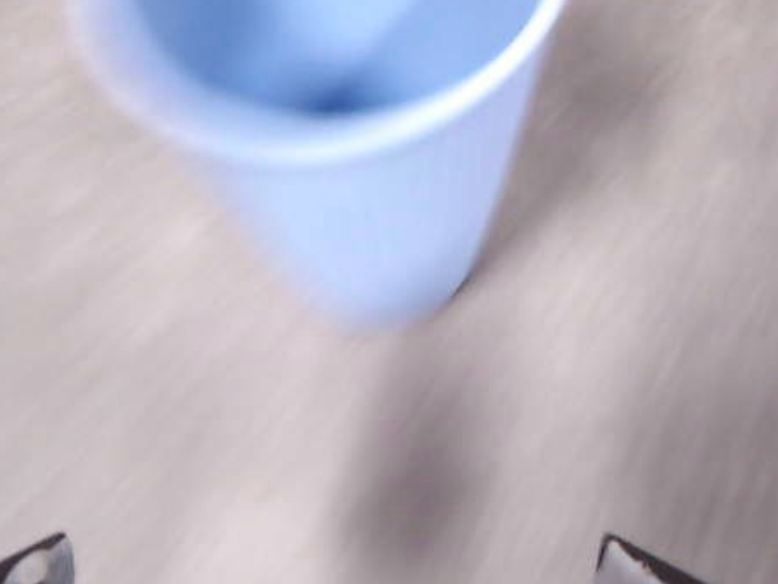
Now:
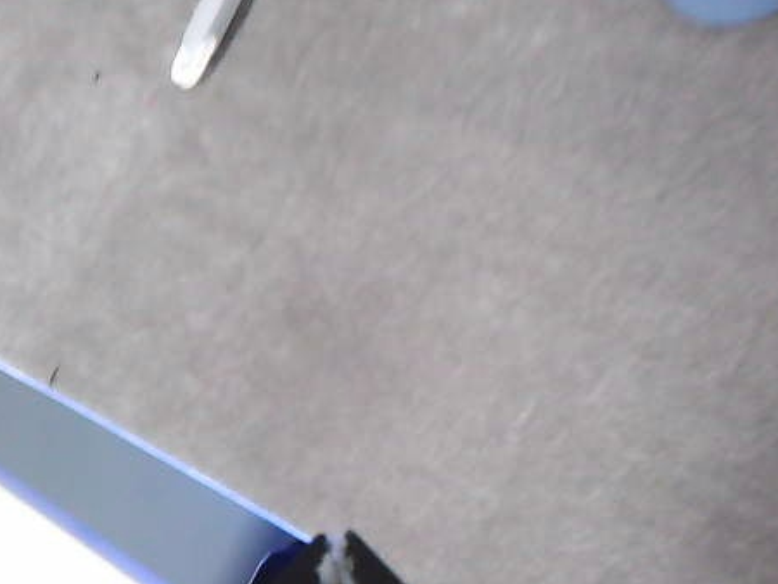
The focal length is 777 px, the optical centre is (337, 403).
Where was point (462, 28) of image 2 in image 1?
[79, 274]
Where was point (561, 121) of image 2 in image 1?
[207, 413]
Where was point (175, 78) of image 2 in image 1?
out of view
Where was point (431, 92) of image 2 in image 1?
[39, 358]
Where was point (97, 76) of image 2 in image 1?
out of view
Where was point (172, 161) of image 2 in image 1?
out of view
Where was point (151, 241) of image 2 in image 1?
out of view
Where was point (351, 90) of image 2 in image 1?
out of view
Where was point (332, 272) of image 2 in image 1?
out of view
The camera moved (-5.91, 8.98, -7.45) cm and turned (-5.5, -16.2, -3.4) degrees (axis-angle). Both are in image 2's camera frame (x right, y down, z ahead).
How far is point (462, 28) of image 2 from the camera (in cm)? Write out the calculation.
Same point in image 1: (79, 274)
Lens distortion: small
With the camera's turn undone = (79, 274) rotated by (5.5, 16.2, 3.4) degrees = (315, 196)
Parallax in y = 196 - 28 = 168 px
Pixels from centre = 196 - 403 = -207 px
Depth = (focal length * move down - pixels from centre * move ahead) / parallax = (777 * 8.98 - (-207) * (-7.45)) / 168 = (6977.46 - 1542.15) / 168 = 5435.31 / 168 = 32.4 cm
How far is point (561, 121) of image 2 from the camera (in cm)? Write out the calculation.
Same point in image 1: (207, 413)
Lens distortion: small
With the camera's turn undone = (207, 413) rotated by (5.5, 16.2, 3.4) degrees = (430, 337)
Parallax in y = 337 - 121 = 216 px
Pixels from centre = 337 - 403 = -66 px
Depth = (focal length * move down - pixels from centre * move ahead) / parallax = (777 * 8.98 - (-66) * (-7.45)) / 216 = (6977.46 - 491.7) / 216 = 6485.76 / 216 = 30.0 cm
